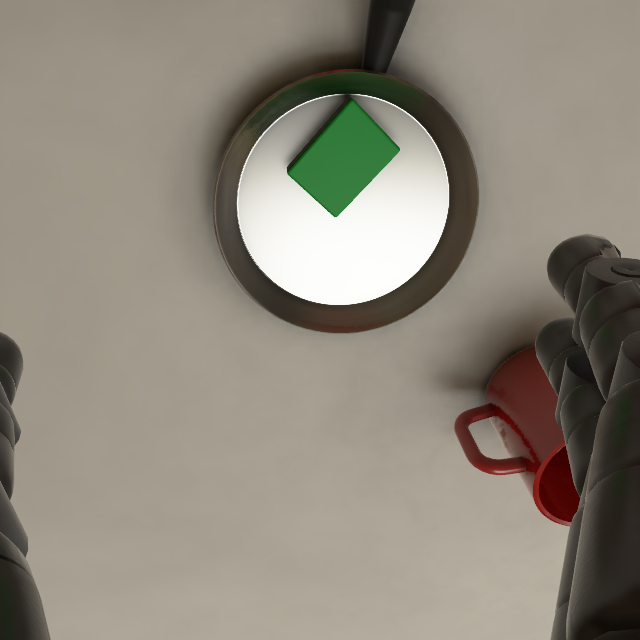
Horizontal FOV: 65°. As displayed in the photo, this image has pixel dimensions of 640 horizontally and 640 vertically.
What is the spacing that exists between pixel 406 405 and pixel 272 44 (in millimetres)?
286

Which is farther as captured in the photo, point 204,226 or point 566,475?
point 566,475

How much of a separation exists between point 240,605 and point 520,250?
17.98 inches

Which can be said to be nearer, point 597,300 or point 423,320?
point 597,300

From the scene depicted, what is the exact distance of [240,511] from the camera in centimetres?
46.7

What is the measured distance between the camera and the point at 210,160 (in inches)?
12.56

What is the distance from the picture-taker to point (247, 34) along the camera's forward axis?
0.945ft

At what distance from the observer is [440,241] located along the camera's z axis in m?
0.35

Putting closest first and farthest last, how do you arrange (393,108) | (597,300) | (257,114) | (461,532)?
(597,300), (257,114), (393,108), (461,532)

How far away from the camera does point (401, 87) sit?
0.29 meters

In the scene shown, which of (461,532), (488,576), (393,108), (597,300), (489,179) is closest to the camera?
(597,300)

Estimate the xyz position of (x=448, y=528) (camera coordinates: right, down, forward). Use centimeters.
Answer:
(12.9, 20.9, 49.9)

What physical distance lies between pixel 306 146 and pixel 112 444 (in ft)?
0.96

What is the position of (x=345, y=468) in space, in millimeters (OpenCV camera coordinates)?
(23, 134, 451)

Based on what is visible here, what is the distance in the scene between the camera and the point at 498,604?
56.5cm

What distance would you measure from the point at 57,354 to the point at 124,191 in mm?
141

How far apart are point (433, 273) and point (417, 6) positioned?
163 millimetres

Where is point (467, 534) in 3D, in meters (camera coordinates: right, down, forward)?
(0.149, 0.217, 0.505)

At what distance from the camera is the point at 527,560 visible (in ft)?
1.74

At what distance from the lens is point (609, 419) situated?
0.07 m

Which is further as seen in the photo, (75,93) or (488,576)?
(488,576)

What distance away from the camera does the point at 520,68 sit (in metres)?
0.31

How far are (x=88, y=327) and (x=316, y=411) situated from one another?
18.9 centimetres
